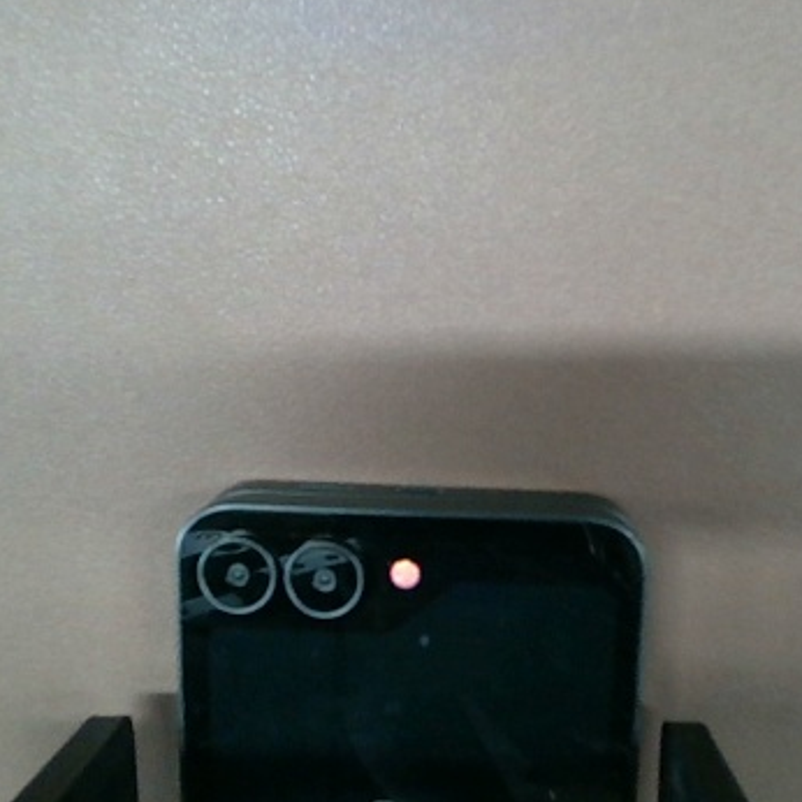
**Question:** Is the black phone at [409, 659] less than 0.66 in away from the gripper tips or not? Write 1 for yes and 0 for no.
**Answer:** 0

